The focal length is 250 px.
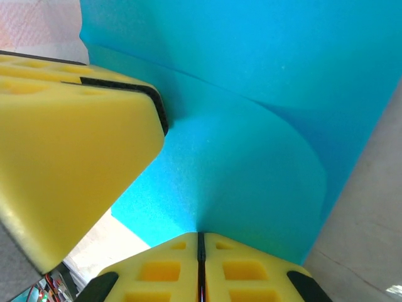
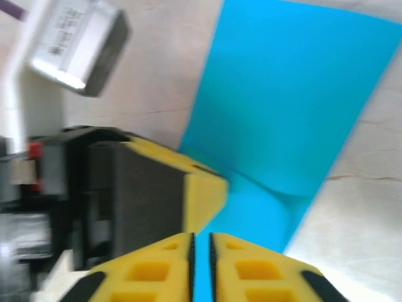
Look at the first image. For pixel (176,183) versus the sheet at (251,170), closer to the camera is the sheet at (251,170).
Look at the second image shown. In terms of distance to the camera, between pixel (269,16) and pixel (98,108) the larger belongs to pixel (98,108).
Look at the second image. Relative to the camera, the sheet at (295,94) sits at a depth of 136 mm.
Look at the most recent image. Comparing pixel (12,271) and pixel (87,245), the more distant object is pixel (87,245).
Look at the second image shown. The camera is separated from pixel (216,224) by 165 mm.
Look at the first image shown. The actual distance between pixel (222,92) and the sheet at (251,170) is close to 22 mm.
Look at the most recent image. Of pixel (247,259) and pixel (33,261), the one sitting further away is pixel (33,261).
